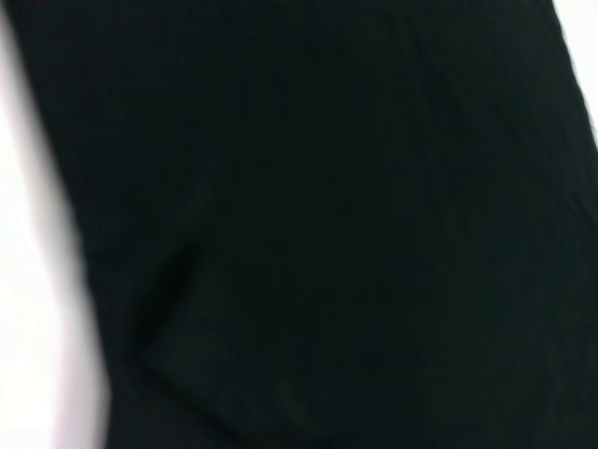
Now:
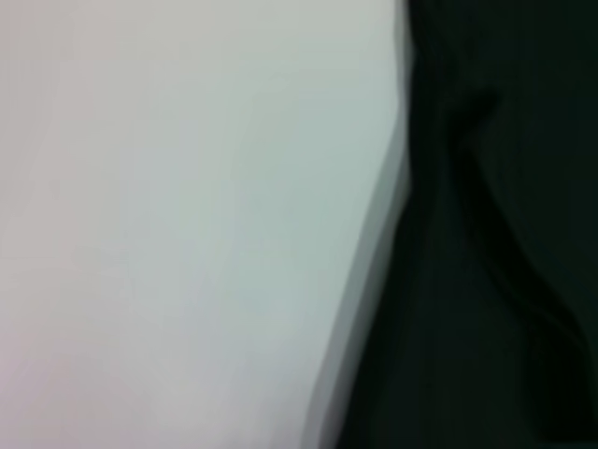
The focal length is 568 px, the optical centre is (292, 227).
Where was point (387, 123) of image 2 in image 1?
[73, 361]
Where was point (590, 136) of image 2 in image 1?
[400, 190]
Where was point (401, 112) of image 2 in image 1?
[95, 333]
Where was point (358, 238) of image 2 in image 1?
out of view
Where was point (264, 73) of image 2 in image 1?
out of view
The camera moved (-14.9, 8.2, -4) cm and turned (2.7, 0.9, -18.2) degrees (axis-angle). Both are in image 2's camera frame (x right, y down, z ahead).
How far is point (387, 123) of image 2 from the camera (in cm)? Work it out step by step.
In image 1: (73, 361)
Lens distortion: small
Corrected for the turn = (73, 361) rotated by (-2.7, -0.9, 18.2) degrees = (25, 312)
Disparity in x = 25 − 387 = -362 px
Pixels from centre = 25 − 292 = -267 px
Depth = (focal length × move right − pixels from centre × move ahead) ÷ disparity = (568 × (-14.9) − (-267) × (-4)) ÷ (-362) = (-8463.2 − 1068) ÷ (-362) = -9531.2 ÷ (-362) = 26.3 cm
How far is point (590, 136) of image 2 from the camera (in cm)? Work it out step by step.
In image 1: (400, 190)
Lens distortion: small
Corrected for the turn = (400, 190) rotated by (-2.7, -0.9, 18.2) degrees = (393, 250)
Disparity in x = 393 − 590 = -197 px
Pixels from centre = 393 − 292 = 101 px
Depth = (focal length × move right − pixels from centre × move ahead) ÷ disparity = (568 × (-14.9) − 101 × (-4)) ÷ (-197) = (-8463.2 − (-404)) ÷ (-197) = -8059.2 ÷ (-197) = 40.9 cm
